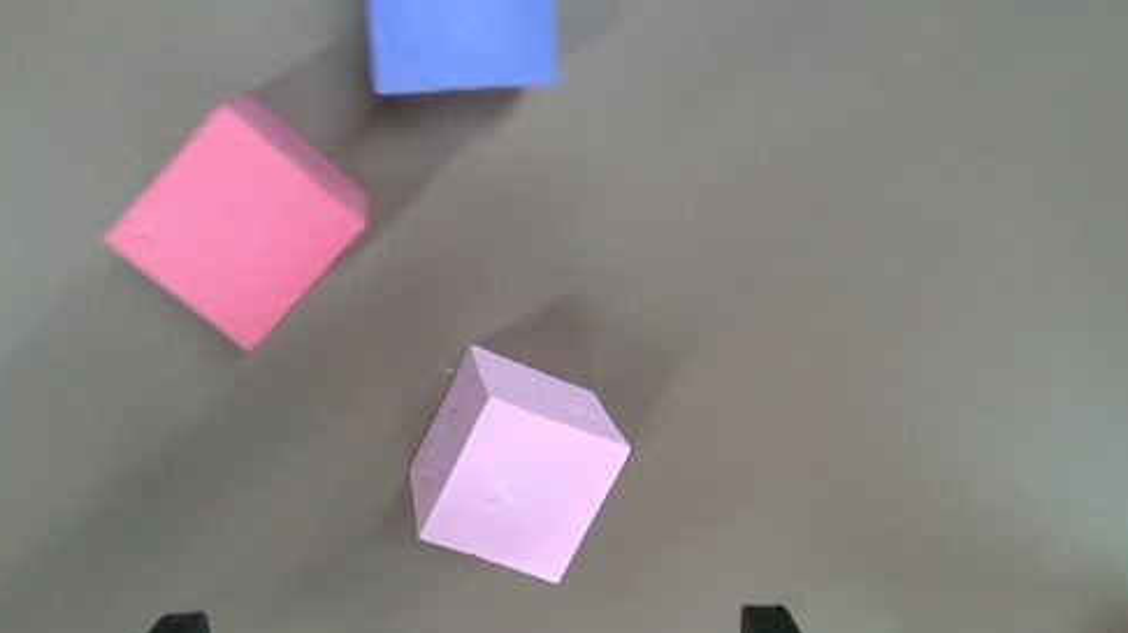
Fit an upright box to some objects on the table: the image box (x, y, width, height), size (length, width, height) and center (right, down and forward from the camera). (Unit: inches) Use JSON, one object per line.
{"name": "pink cube", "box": [411, 348, 220, 234], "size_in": [2.6, 2.5, 2.3], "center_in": [-0.9, 2.1, 14.3]}

